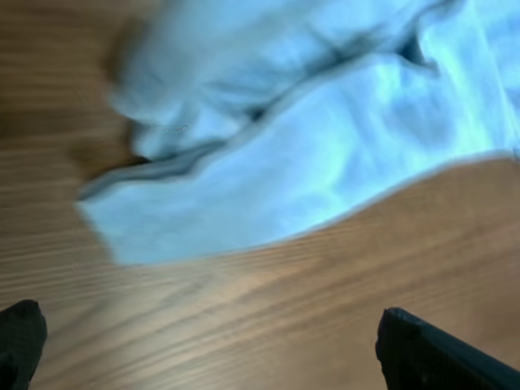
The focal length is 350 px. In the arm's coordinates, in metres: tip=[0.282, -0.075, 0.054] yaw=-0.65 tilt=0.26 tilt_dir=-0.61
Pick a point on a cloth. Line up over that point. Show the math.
Cloth: pixel (303, 102)
Where the gripper would land: (172, 211)
Error right in the picture: about 0.054 m
Error up in the picture: about 0.045 m
Picture right, in the arm's axes = (cos(yaw), sin(yaw)) = (cos(-0.65), sin(-0.65)) = (0.796, -0.605)
Picture up, in the arm's axes = (-sin(yaw), cos(yaw)) = (0.605, 0.796)
Move = error right * picture right + error up * picture up = 0.054 * (0.796, -0.605) + 0.045 * (0.605, 0.796) = (0.070, 0.003) m
Goal = tip + move = (0.282, -0.075) + (0.070, 0.003) = (0.352, -0.072) m
Distance to move = sqrt(0.070^2 + 0.003^2) = 0.070 m
Lined up already (within 0.02 m)? 0.070 >= 0.02, so no
